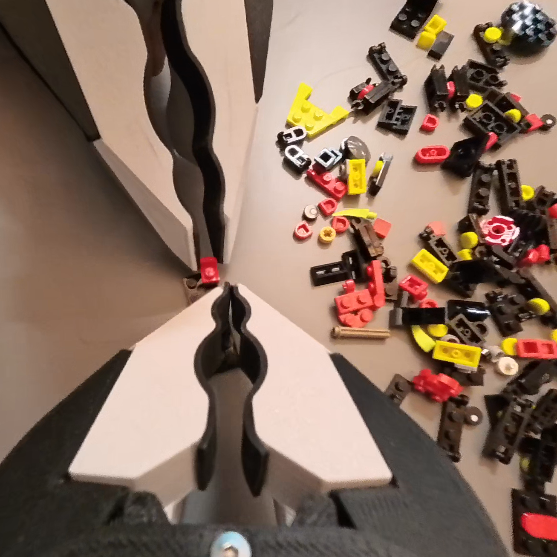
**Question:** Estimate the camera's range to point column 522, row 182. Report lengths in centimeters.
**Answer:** 20.3 centimeters

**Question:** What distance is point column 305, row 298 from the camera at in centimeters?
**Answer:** 16.8 centimeters

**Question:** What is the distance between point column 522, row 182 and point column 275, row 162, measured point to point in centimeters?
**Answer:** 12.7 centimeters

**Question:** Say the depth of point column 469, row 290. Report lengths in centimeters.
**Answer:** 17.3 centimeters

